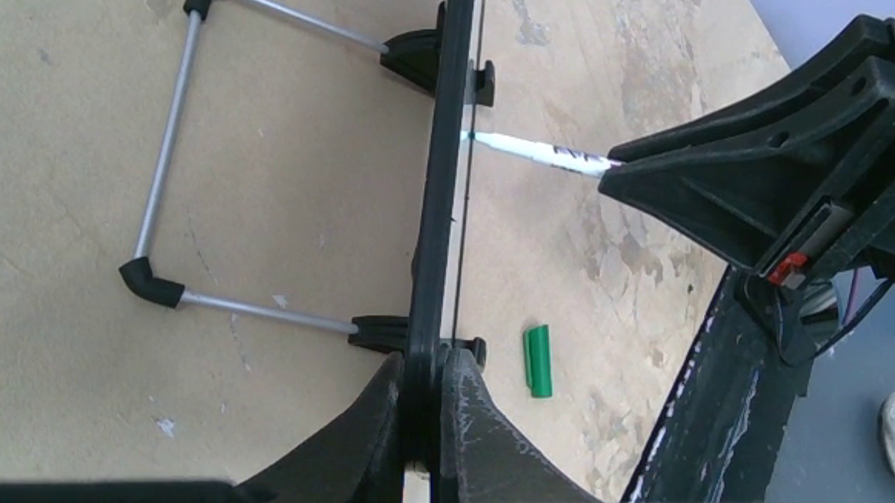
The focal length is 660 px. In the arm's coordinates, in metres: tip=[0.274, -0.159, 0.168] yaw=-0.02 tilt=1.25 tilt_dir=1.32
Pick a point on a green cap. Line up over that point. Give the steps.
Green cap: pixel (537, 336)
Where the gripper would land: (226, 422)
Gap right in the picture ≈ 0.170 m
Gap up in the picture ≈ 0.060 m
Picture right, in the arm's axes = (cos(yaw), sin(yaw)) = (cos(-0.02), sin(-0.02)) = (1.000, -0.020)
Picture up, in the arm's axes = (-sin(yaw), cos(yaw)) = (0.020, 1.000)
Move = gap right × picture right + gap up × picture up = 0.170 × (1.000, -0.020) + 0.060 × (0.020, 1.000) = (0.171, 0.057) m
New position = tip + move = (0.274, -0.159) + (0.171, 0.057) = (0.445, -0.102) m
Length of the move = √(0.171² + 0.057²) = 0.180 m
Already lined up (within 0.02 m)? 0.180 ≥ 0.02, so no
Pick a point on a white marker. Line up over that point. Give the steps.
White marker: pixel (586, 163)
Where the gripper would land: (226, 422)
Gap right in the picture ≈ 0.127 m
Gap up in the picture ≈ 0.121 m
Picture right, in the arm's axes = (cos(yaw), sin(yaw)) = (cos(-0.02), sin(-0.02)) = (1.000, -0.020)
Picture up, in the arm's axes = (-sin(yaw), cos(yaw)) = (0.020, 1.000)
Move = gap right × picture right + gap up × picture up = 0.127 × (1.000, -0.020) + 0.121 × (0.020, 1.000) = (0.129, 0.118) m
New position = tip + move = (0.274, -0.159) + (0.129, 0.118) = (0.403, -0.041) m
Length of the move = √(0.129² + 0.118²) = 0.175 m
Already lined up (within 0.02 m)? 0.175 ≥ 0.02, so no
